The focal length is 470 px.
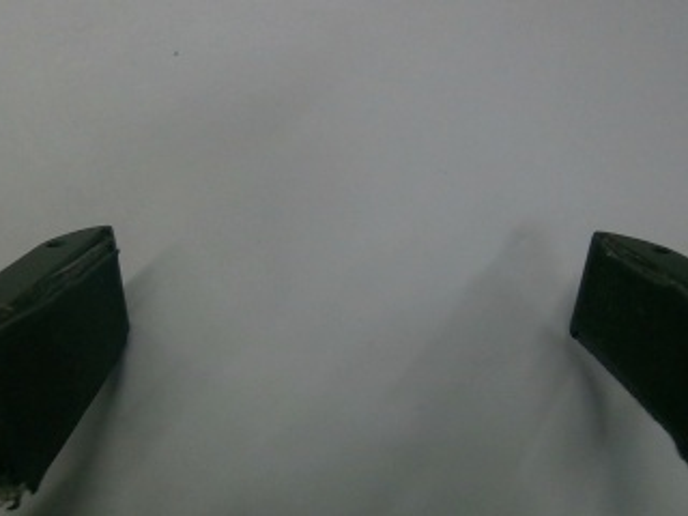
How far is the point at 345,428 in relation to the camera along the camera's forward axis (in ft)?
0.320

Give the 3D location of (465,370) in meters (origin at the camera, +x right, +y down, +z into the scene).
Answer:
(0.027, 0.026, 0.107)

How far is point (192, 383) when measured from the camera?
96 millimetres

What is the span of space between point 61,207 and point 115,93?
0.038m

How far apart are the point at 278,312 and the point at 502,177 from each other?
0.073 m

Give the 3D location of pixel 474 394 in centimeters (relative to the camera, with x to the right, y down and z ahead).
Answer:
(2.9, 3.0, 10.5)

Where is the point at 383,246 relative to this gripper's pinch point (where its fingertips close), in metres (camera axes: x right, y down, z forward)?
(0.006, -0.009, 0.004)

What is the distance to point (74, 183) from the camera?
0.368ft

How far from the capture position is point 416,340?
0.355 ft

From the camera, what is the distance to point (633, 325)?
0.083 meters

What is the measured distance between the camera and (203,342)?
0.329 feet

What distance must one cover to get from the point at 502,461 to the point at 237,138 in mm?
101

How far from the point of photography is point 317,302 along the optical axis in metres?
0.109

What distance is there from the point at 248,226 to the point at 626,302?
80 millimetres

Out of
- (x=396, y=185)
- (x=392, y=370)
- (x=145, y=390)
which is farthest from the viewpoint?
(x=396, y=185)

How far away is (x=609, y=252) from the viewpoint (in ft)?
0.286

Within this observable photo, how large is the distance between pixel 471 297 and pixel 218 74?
94mm

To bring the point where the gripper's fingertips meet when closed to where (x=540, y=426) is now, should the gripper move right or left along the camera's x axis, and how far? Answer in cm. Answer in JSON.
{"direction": "right", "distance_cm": 3.9}

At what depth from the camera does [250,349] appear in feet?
0.332

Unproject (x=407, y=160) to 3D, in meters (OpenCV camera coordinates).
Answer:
(0.017, -0.027, 0.129)

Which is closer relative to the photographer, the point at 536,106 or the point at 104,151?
the point at 104,151

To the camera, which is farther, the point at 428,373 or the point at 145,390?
the point at 428,373

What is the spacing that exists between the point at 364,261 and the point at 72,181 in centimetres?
7.6

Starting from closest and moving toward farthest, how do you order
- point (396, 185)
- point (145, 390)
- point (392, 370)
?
point (145, 390) → point (392, 370) → point (396, 185)

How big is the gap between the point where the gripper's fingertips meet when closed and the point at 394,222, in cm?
1.9

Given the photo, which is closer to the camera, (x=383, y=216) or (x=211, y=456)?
(x=211, y=456)

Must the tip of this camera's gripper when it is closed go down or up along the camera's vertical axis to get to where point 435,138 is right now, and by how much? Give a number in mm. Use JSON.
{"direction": "up", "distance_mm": 40}
